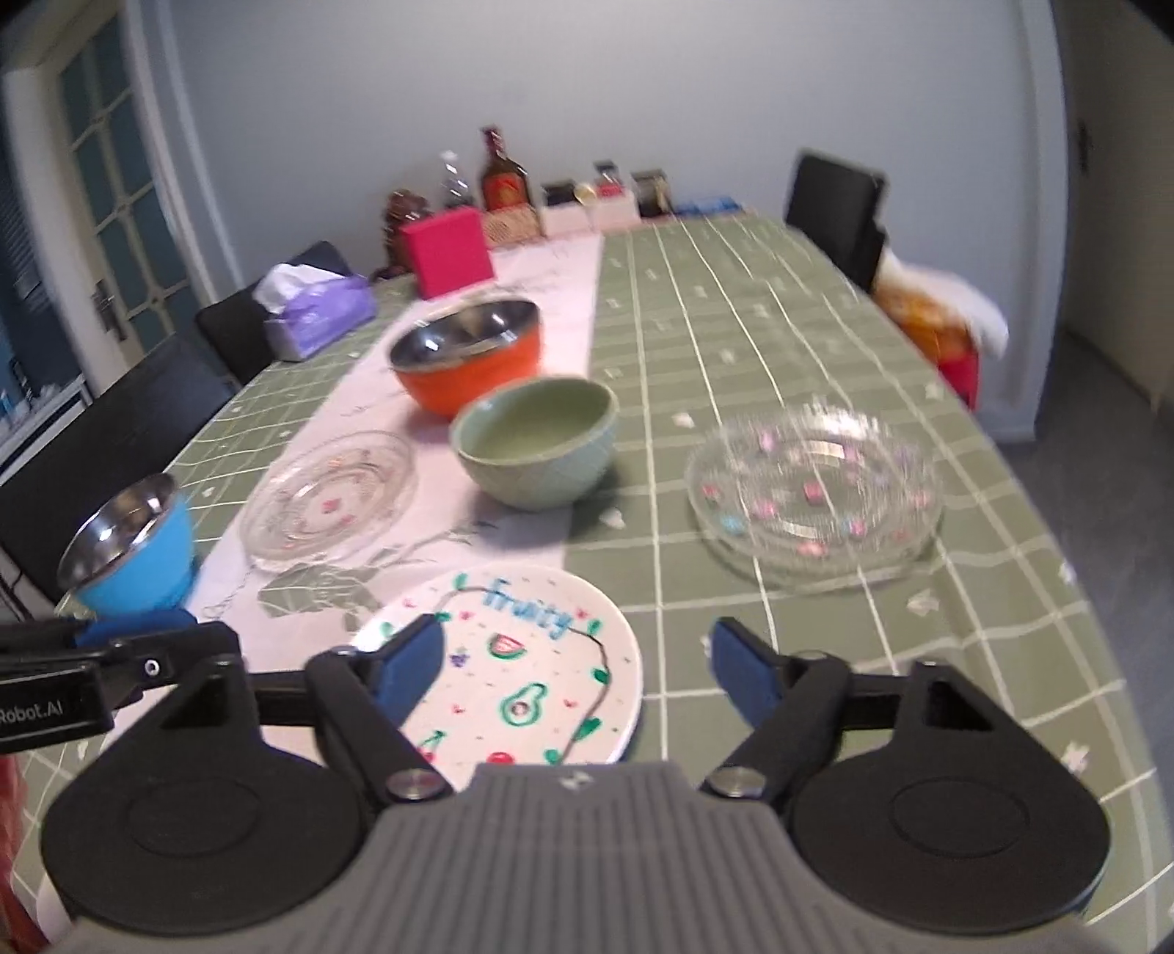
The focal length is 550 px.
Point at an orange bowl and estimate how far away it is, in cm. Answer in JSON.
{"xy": [470, 360], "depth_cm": 38.3}
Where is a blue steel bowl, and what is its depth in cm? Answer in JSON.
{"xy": [136, 558], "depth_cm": 27.7}
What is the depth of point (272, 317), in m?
0.711
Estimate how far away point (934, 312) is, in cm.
78.7
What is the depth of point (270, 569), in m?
0.342
